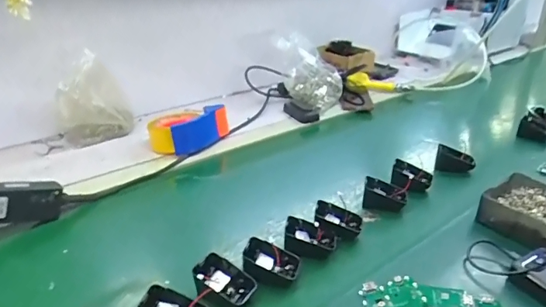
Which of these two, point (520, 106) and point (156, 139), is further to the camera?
point (520, 106)

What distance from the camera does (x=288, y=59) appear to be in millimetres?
1084

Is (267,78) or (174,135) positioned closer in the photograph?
(174,135)

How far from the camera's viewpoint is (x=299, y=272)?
0.530 meters

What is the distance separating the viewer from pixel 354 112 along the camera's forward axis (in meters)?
1.078

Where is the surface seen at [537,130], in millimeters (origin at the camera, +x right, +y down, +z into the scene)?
(597, -52, 986)

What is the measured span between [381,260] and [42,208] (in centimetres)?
47.6

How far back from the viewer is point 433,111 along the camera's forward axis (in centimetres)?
125.3

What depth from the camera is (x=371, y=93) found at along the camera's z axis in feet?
3.993

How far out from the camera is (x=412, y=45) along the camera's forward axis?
158.3 cm

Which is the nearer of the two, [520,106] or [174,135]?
[174,135]

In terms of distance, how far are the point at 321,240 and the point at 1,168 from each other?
1.965 ft

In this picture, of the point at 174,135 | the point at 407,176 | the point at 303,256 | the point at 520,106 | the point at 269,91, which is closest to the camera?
the point at 303,256

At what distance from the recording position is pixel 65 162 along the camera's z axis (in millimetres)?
818

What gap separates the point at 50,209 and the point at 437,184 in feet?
1.981

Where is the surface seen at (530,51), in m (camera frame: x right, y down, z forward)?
(1.019, -0.404, 1.734)

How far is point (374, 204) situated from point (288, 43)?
53.1 centimetres

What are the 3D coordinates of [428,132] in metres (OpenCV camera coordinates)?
(0.475, -0.065, 1.337)

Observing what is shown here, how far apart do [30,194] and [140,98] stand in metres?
1.052

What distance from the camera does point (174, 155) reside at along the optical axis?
82.3 cm

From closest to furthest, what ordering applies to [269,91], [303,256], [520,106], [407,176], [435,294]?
[435,294], [303,256], [407,176], [269,91], [520,106]

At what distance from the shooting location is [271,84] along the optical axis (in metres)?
1.192

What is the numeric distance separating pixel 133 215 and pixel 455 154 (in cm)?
59.0
